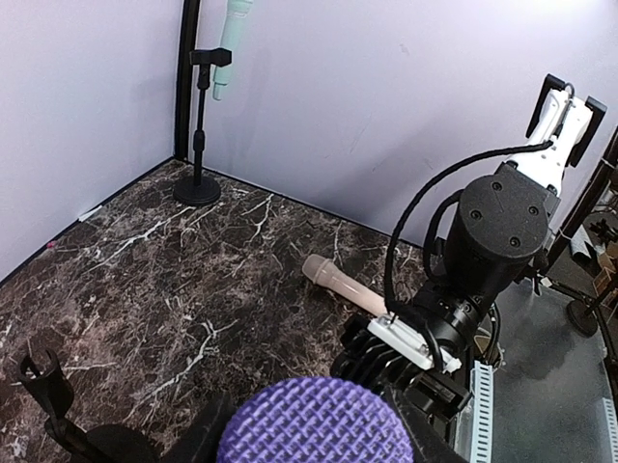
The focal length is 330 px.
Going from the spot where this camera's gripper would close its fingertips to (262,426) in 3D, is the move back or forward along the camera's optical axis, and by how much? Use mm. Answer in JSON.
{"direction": "back", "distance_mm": 32}

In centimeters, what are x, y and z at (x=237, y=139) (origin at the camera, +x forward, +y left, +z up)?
(82.5, 16.5, 24.3)

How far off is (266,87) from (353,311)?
1.740 ft

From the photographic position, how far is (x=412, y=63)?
57.9 centimetres

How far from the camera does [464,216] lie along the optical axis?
170mm

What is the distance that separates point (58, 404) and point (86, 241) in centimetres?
42.8

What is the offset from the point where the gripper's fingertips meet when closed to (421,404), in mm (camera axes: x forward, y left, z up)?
(89, -74, -55)

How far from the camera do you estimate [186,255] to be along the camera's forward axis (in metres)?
0.570

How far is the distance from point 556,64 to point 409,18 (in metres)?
0.312

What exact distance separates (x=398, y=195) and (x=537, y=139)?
48.1 centimetres

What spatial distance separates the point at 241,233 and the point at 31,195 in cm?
42.0

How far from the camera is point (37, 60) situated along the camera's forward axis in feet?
1.193

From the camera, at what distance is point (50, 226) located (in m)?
0.525

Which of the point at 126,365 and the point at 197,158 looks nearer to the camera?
the point at 126,365

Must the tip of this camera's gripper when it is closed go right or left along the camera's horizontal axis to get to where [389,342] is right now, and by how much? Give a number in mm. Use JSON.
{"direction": "right", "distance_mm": 39}

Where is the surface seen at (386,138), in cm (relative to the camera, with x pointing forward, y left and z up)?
(69.1, -18.8, 20.8)

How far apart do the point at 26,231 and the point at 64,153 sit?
0.531 feet

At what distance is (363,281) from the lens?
0.608 meters

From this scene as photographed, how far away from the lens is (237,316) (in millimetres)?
493

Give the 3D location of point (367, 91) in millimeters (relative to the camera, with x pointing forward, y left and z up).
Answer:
(647, -140, 300)

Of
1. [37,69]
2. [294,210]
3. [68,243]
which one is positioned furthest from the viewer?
[294,210]

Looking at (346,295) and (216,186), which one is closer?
(346,295)

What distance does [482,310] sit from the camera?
214mm

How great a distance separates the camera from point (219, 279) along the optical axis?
21.41 inches

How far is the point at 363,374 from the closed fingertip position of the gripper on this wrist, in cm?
4.5

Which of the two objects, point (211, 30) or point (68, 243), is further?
point (211, 30)

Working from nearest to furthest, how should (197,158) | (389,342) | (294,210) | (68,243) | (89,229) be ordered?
(389,342) < (68,243) < (89,229) < (197,158) < (294,210)
